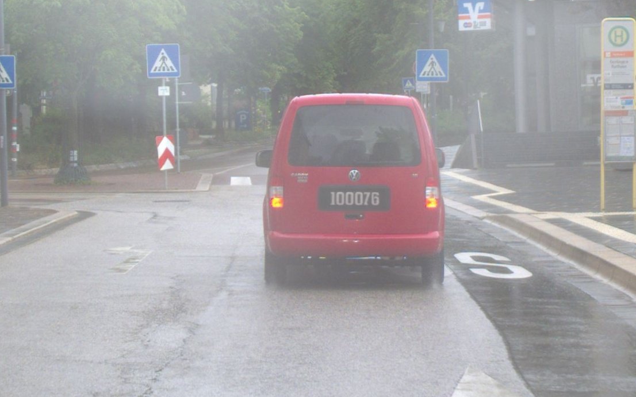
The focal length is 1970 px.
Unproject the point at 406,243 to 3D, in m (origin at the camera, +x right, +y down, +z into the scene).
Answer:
(0.80, 0.41, 17.83)

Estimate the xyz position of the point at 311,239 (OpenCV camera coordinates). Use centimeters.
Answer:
(-6, 37, 1788)

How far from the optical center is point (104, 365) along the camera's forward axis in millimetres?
12562

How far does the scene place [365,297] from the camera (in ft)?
57.7

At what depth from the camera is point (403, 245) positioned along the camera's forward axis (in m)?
17.8

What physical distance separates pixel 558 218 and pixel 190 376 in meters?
16.6

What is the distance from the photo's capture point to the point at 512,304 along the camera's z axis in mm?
17946

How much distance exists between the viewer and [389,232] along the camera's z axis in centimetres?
1788

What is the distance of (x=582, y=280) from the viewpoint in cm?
2000

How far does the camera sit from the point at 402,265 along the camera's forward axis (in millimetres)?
18425

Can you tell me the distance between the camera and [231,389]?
11355mm

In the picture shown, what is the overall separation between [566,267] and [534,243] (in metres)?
4.18

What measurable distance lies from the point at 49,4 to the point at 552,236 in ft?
69.9

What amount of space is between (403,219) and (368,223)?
32 centimetres

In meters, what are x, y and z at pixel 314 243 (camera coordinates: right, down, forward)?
(-0.03, 0.40, 17.82)

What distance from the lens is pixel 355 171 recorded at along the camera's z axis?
17877 millimetres
